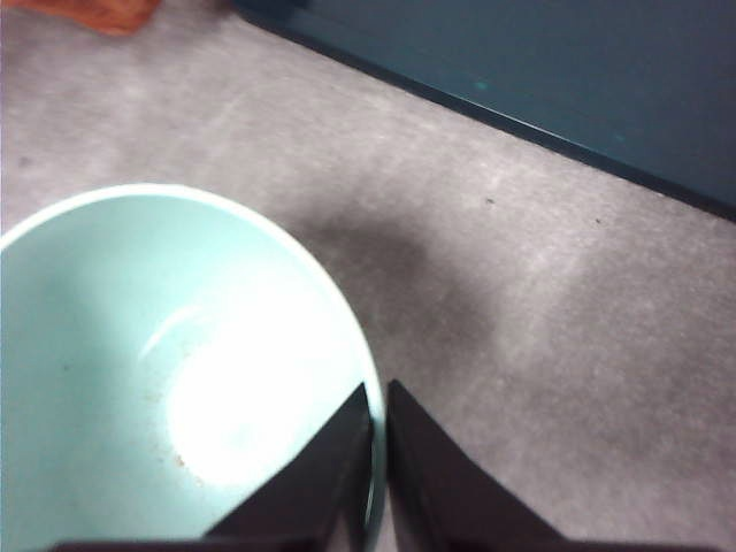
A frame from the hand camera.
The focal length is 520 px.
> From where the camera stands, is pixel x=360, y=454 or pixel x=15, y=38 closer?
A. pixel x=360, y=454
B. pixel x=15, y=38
A
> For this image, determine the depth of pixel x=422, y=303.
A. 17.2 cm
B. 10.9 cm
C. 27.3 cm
A
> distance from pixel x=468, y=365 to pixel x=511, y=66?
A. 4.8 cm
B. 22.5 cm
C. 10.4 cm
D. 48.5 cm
C
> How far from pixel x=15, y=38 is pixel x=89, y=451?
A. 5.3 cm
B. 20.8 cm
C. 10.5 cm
B
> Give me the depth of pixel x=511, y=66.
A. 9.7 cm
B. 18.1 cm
B
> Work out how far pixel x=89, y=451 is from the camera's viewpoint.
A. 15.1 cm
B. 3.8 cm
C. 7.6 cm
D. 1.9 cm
A
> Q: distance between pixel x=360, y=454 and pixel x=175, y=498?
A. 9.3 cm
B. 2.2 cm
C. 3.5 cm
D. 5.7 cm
A
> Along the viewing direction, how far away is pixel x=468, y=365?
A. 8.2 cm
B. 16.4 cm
B
